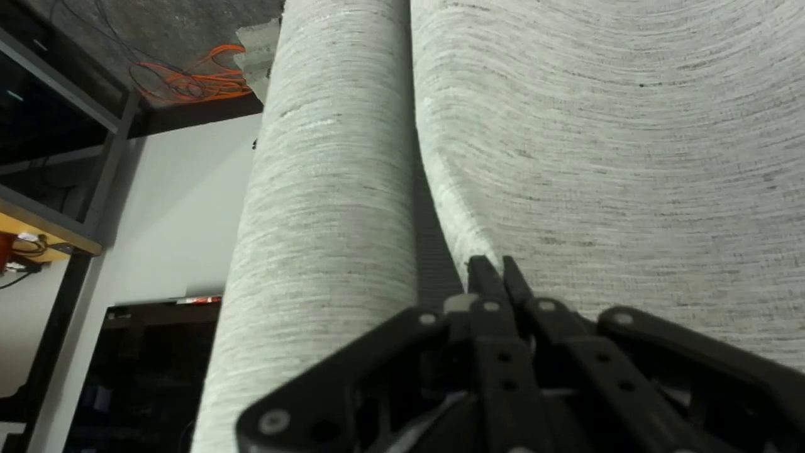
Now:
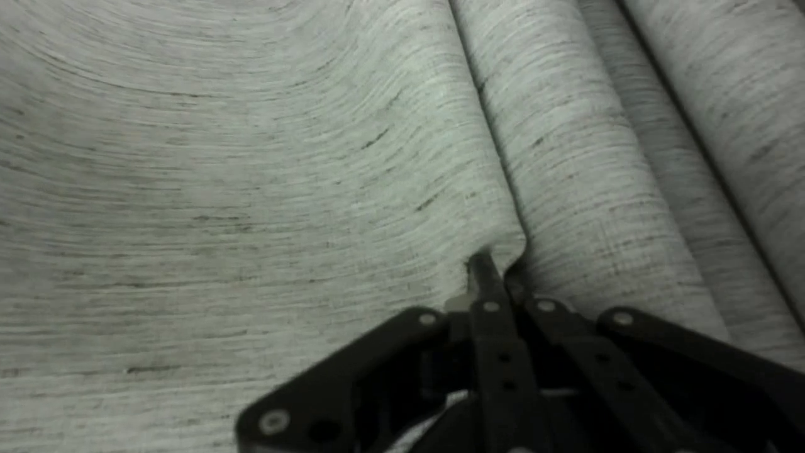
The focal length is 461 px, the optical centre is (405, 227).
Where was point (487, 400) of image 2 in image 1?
on the gripper
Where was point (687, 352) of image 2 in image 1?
on the gripper
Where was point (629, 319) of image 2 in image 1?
on the gripper
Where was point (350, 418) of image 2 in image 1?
on the gripper
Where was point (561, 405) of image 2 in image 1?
on the gripper
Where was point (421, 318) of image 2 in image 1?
on the gripper
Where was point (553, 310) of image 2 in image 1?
on the gripper
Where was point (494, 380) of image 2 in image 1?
on the gripper
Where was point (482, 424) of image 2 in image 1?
on the gripper
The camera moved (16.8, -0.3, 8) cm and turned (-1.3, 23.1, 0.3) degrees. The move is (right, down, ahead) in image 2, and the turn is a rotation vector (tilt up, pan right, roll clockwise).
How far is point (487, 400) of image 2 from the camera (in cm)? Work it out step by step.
Match in image 1: it moves with the camera, so can't triangulate
Depth ≈ 8.4 cm
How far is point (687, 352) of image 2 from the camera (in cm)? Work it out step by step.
Match in image 1: it moves with the camera, so can't triangulate
Depth ≈ 10.6 cm
